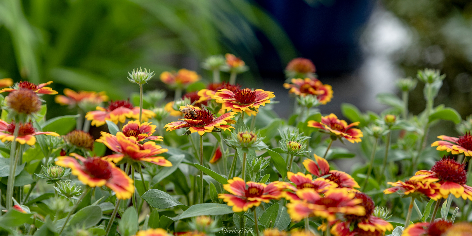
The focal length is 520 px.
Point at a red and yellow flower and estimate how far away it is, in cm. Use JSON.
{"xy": [325, 204], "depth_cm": 43.2}
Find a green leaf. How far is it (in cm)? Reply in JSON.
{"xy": [206, 210], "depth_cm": 47.5}
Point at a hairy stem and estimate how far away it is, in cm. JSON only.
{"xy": [370, 164], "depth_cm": 67.4}
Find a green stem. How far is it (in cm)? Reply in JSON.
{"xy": [12, 167], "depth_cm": 48.4}
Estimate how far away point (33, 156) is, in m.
0.612
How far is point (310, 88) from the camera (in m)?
0.686
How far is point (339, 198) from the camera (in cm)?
43.5
